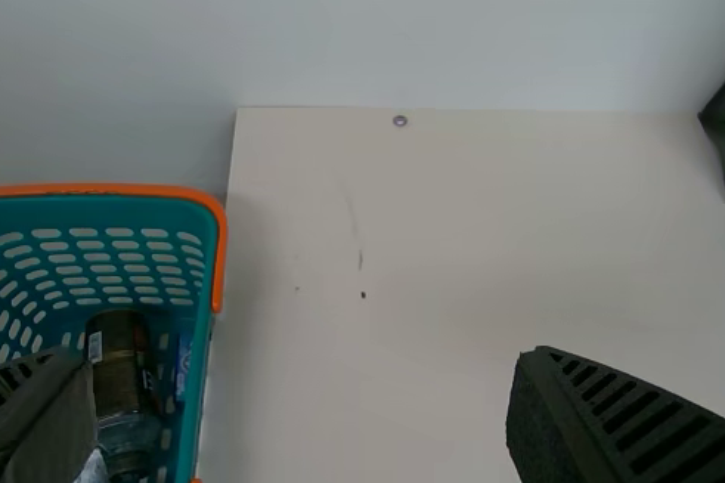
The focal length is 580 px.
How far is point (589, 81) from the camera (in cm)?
57.6
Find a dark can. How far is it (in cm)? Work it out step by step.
Pixel: (120, 355)
Edge pixels: (112, 310), (138, 478)
Span in pixels = sqrt((138 - 112)**2 + (478 - 310)**2) = 170 px
Physical span ~ 16.7 cm
Depth = focal length * physical span / span in pixels = 580 * 16.7 / 170 = 57.0 cm
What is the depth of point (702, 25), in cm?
52.2
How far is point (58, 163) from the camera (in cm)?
66.6
